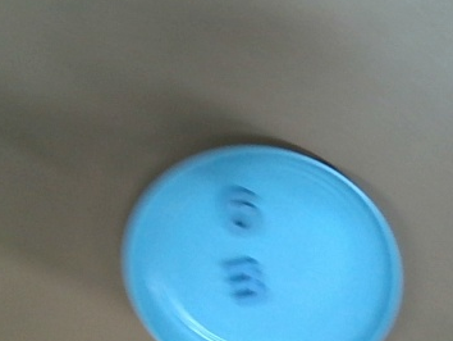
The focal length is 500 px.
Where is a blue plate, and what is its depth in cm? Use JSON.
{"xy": [264, 262], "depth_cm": 36.9}
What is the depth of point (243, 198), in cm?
35.0
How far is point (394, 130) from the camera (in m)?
0.32
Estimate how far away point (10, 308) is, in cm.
42.7
